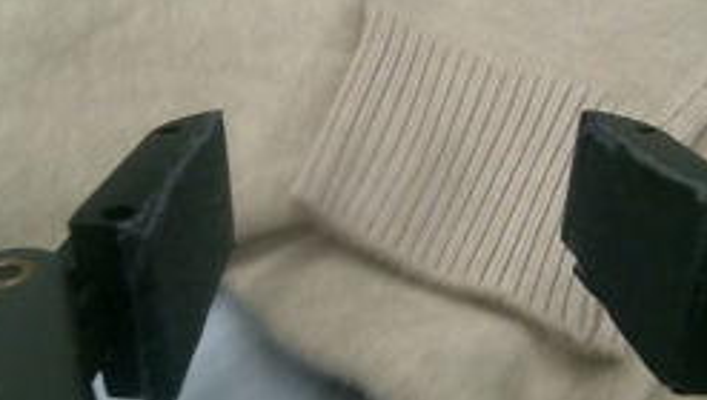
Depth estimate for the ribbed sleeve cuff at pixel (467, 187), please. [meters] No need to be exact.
0.14 meters

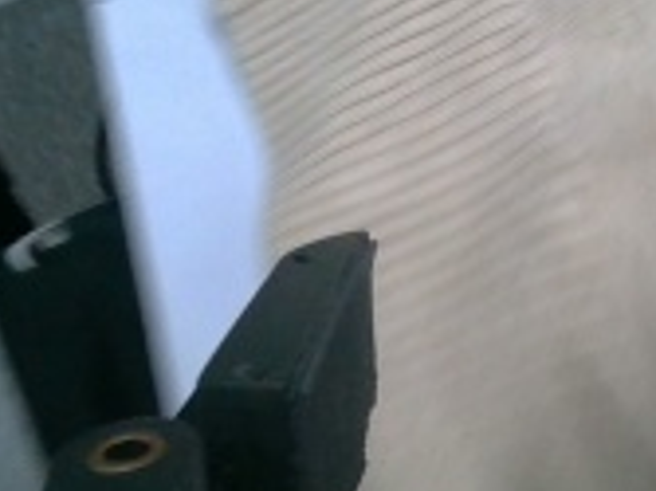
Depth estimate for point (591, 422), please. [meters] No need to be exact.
0.13 meters

